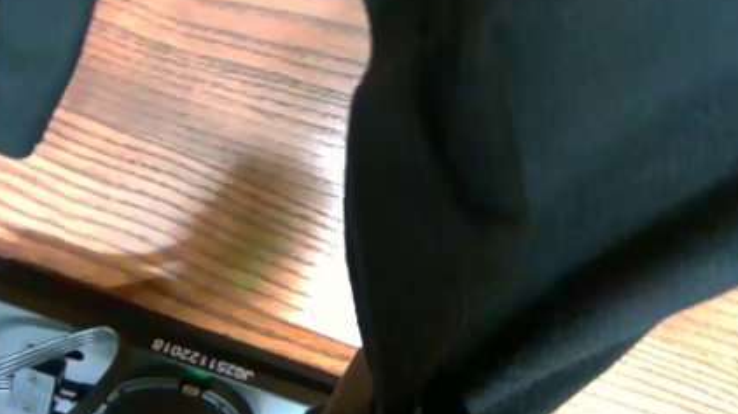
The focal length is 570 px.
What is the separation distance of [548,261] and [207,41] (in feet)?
0.529

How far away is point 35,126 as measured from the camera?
225mm

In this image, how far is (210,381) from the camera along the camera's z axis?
0.251 metres

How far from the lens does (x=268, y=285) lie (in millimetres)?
261

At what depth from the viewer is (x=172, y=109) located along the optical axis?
0.226 metres

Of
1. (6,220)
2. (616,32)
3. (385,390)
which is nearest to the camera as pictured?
(385,390)

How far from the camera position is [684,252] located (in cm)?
22.6

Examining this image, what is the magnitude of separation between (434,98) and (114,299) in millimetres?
172

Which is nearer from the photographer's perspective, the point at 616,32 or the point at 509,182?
the point at 616,32

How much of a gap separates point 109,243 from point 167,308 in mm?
40

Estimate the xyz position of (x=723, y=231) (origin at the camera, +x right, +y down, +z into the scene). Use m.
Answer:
(0.145, 0.010, 0.223)

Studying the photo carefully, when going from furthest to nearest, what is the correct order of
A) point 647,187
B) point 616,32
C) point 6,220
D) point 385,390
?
point 6,220
point 647,187
point 616,32
point 385,390

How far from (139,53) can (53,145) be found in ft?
0.187

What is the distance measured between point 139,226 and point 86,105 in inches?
2.17

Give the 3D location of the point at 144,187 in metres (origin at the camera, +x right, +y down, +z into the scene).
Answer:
(-0.094, -0.008, 0.243)

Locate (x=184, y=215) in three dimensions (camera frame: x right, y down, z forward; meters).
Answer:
(-0.078, 0.003, 0.248)

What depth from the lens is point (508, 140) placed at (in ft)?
0.716

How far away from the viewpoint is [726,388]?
0.880 ft

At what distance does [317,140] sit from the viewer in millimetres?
227

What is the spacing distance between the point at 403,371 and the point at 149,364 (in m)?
0.192

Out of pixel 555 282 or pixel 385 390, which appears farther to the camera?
pixel 555 282

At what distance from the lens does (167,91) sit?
0.732ft

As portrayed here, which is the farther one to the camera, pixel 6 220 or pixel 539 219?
pixel 6 220
